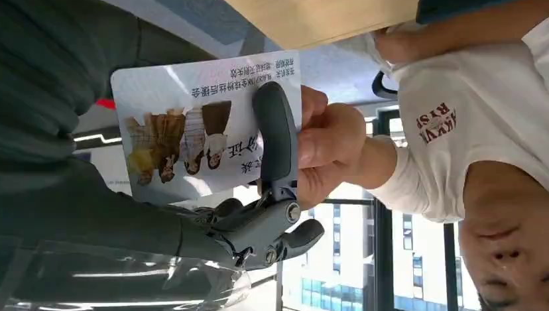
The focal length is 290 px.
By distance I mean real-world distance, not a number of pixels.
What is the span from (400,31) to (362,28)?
102 mm

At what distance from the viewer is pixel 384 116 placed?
3.395 metres

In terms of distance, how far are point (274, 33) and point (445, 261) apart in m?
3.226

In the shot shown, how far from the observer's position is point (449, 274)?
114.09 inches

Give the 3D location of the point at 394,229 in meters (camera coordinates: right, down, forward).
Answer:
(1.354, 0.829, 3.219)

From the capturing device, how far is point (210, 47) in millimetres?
2165

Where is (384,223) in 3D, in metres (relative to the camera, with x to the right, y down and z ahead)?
(1.230, 0.762, 3.191)

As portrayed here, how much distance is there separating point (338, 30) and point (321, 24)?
0.042 m

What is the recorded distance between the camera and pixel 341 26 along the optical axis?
547mm

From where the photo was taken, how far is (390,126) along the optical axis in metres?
3.356

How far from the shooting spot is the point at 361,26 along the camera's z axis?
54.9 cm

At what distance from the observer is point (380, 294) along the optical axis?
3.137 m

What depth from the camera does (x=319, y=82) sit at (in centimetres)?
280.7

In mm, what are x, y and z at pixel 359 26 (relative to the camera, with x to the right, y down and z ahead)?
(163, -247, 546)

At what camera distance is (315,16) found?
522 mm

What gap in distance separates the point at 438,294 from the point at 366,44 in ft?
10.060
